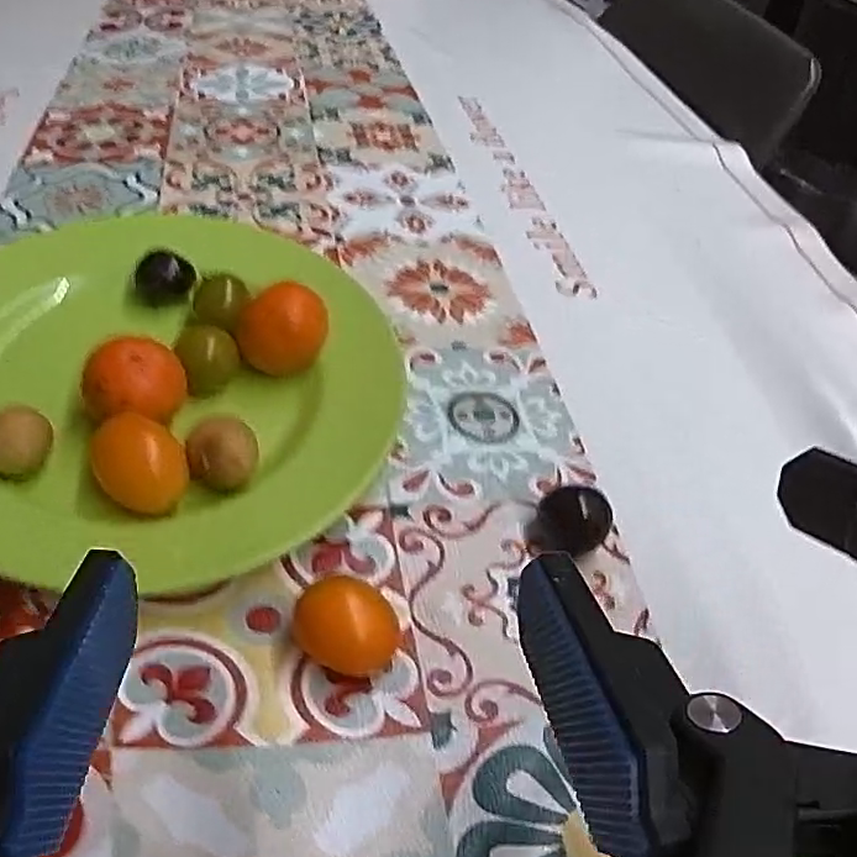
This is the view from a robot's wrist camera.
How wide must the gripper open to fit around the orange @ (133, 455)? Answer: Approximately 1.5 inches.
How far back from the lens is the green plate? Answer: Approximately 12.8 inches.
Find the real distance, not the image one, between the green plate @ (10, 331) and the orange @ (133, 455). Answer: Approximately 4.6 inches.
